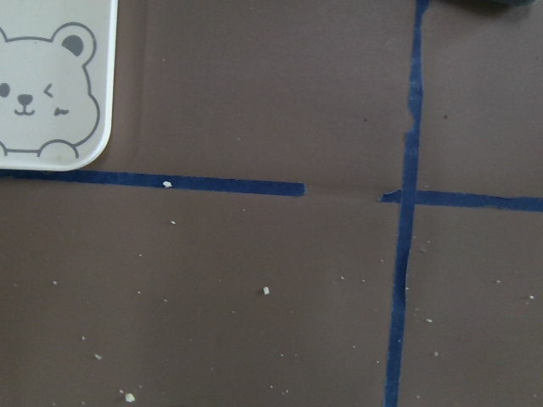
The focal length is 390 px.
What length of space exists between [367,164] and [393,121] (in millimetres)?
35

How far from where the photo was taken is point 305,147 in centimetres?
28.0

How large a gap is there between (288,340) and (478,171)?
0.18m

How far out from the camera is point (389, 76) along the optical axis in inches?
10.87

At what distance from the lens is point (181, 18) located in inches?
11.34

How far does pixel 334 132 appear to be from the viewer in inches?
10.97

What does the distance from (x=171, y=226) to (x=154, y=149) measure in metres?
0.06

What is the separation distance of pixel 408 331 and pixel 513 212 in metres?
0.11

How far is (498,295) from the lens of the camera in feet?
0.88

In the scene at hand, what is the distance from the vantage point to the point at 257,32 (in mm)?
284

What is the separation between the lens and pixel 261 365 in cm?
28.2

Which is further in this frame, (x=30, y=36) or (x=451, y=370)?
(x=30, y=36)

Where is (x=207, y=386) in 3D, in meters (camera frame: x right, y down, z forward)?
(-0.047, 0.134, 0.285)

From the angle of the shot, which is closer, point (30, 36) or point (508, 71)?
point (508, 71)

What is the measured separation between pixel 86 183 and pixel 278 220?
0.15 meters

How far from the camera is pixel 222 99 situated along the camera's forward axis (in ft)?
0.94

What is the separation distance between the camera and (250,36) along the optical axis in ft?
0.93

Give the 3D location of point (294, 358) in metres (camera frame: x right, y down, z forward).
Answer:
(0.016, 0.111, 0.280)

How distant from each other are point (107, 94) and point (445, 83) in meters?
0.24

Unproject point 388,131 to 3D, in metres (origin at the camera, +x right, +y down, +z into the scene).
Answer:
(0.081, -0.050, 0.276)
